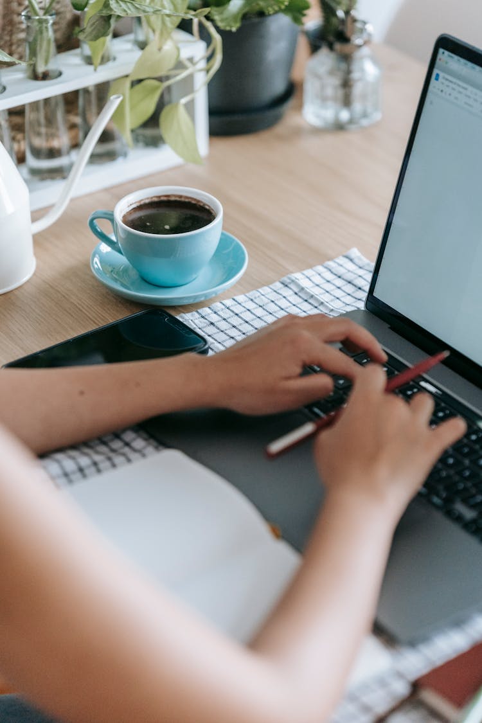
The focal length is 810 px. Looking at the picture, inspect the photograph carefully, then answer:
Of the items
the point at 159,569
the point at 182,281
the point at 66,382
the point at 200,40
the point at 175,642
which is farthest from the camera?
the point at 200,40

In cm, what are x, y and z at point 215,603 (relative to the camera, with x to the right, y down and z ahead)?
(-2, 16, 54)

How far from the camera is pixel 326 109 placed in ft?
4.28

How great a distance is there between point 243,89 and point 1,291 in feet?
1.76

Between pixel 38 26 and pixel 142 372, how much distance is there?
522 millimetres

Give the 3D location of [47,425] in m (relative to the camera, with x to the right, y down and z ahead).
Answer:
(-0.16, 0.05, 0.67)

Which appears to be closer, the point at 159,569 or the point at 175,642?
the point at 175,642

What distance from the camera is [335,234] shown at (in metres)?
1.06

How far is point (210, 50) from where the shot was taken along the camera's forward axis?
112 cm

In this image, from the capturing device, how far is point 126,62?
1.08 meters

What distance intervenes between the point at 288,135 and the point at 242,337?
564 mm

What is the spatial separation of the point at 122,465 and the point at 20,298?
346mm

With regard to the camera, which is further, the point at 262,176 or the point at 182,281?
the point at 262,176

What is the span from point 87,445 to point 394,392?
27 cm

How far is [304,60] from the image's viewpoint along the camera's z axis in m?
1.48

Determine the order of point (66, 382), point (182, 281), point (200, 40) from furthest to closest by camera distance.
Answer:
point (200, 40) → point (182, 281) → point (66, 382)

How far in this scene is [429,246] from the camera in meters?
0.77

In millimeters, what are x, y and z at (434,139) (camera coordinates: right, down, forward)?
(176, -202, 740)

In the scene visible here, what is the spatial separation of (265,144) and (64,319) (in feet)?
1.74

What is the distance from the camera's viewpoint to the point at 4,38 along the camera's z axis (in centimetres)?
106

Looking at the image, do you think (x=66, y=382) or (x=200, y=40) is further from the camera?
(x=200, y=40)

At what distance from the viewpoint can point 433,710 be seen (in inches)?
21.8

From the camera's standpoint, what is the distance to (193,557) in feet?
1.86
